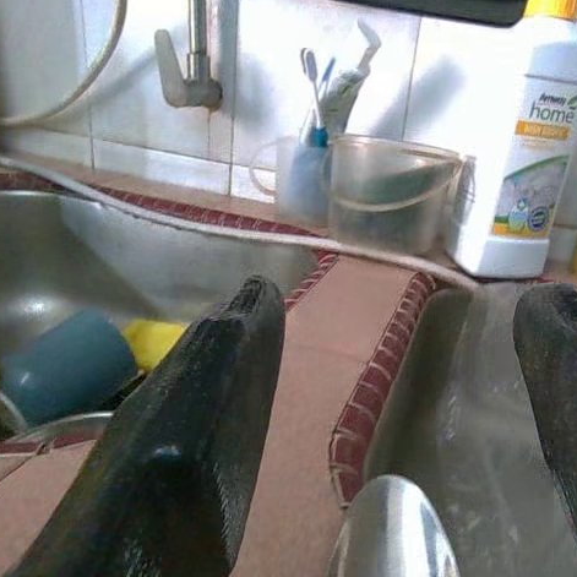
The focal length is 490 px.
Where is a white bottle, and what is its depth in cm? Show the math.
Pixel: (500, 224)
Endpoints: (494, 122), (575, 146)
Size in pixels = sqrt((575 - 494)^2 + (146 - 122)^2) = 84 px
True size ≈ 6.8 cm
Depth = focal length * true size / size in pixels = 490 * 6.8 / 84 = 39.7 cm
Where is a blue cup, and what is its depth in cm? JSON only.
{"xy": [79, 363], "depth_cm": 40.9}
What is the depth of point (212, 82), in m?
0.517
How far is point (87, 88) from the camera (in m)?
0.575
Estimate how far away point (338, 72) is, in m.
0.417
